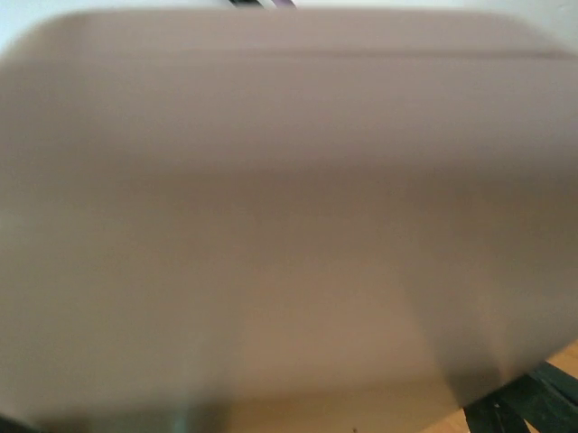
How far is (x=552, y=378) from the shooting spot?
0.064m

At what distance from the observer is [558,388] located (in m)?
0.062

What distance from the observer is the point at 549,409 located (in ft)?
0.208
